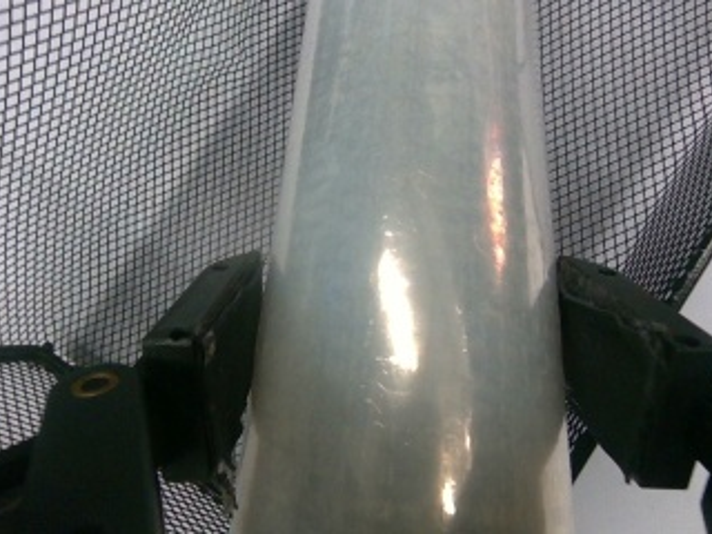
[INFO] pixel 439,245 z distance from camera (centimeters): 7
[INFO] pixel 72,270 or pixel 575,394 farther away: pixel 72,270
[INFO] true distance pixel 72,270 to pixel 366,61 (centimeters): 18
